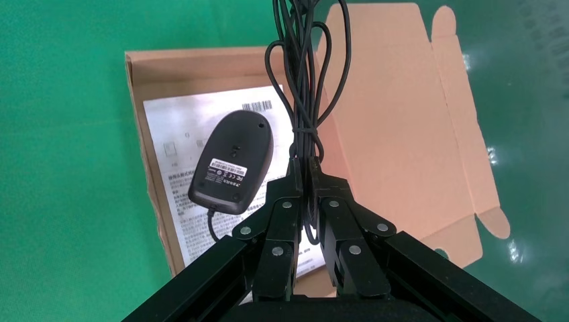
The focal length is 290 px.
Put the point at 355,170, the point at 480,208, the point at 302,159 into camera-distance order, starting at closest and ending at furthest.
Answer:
the point at 302,159
the point at 355,170
the point at 480,208

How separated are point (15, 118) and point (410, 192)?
0.369 meters

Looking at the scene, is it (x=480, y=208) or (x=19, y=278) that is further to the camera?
(x=480, y=208)

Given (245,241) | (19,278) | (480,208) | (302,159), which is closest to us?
(245,241)

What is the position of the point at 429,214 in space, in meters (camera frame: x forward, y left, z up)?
(0.333, -0.163, -0.057)

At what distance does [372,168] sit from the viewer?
305mm

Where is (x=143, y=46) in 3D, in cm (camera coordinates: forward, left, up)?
(27.9, 13.7, 11.3)

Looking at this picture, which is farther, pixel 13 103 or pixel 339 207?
pixel 13 103

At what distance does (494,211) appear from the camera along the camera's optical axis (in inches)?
15.52

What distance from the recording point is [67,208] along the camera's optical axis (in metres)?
0.232

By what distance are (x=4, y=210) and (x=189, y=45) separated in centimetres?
20.9

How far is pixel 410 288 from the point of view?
0.090 meters

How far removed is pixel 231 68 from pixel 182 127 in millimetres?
76

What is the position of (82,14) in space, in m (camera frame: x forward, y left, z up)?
(0.258, 0.182, 0.133)

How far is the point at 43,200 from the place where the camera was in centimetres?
22.6

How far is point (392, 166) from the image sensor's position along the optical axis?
1.040 feet

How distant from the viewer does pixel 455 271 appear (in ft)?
0.270

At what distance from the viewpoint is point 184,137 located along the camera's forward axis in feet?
0.922

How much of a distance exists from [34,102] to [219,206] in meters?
0.170

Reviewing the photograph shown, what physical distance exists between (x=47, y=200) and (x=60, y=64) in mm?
114

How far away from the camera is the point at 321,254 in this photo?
1.044 feet

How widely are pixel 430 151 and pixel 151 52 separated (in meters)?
0.314

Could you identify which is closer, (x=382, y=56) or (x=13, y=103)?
(x=13, y=103)
